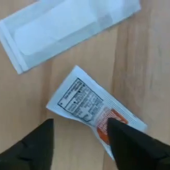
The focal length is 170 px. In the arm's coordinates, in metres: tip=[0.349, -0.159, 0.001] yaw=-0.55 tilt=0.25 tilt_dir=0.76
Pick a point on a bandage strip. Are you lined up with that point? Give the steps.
Bandage strip: at (62, 26)
Where the gripper would land: (78, 123)
Error right in the image ≈ -0.011 m
Error up in the image ≈ 0.061 m
Image right, in the arm's axes = (cos(yaw), sin(yaw)) = (cos(-0.55), sin(-0.55)) = (0.853, -0.523)
Image up, in the arm's axes = (-sin(yaw), cos(yaw)) = (0.523, 0.853)
Move = error right × image right + error up × image up = -0.011 × (0.853, -0.523) + 0.061 × (0.523, 0.853) = (0.023, 0.058) m
New position = tip + move = (0.349, -0.159) + (0.023, 0.058) = (0.372, -0.101) m
Length of the move = √(0.023² + 0.058²) = 0.062 m
Lined up (within 0.02 m)? 0.062 ≥ 0.02, so no
